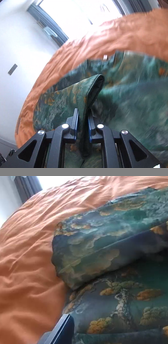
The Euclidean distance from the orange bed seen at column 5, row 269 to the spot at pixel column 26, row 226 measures two hundred ten millimetres.
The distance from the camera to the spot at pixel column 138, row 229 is two hundred seven millimetres.
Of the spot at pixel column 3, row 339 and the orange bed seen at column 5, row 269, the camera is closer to the spot at pixel column 3, row 339.
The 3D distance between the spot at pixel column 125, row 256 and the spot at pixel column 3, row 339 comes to two hundred six millimetres.
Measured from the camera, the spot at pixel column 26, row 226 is four hundred ninety-two millimetres away.
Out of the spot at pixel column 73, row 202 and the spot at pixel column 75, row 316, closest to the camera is the spot at pixel column 75, row 316.
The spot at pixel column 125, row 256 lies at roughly two hundred two millimetres from the camera.
